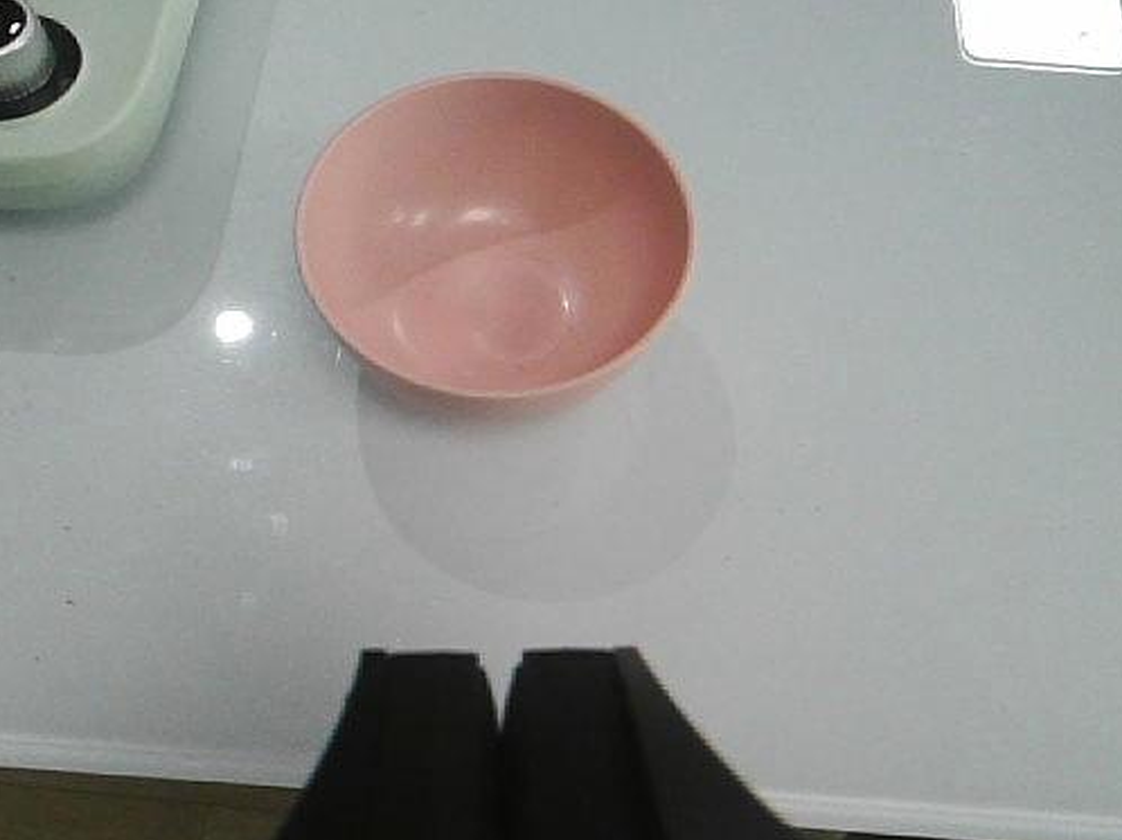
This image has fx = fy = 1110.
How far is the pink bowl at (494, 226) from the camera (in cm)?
38.2
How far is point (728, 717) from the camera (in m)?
0.360
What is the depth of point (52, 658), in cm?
36.5
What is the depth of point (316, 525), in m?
0.388
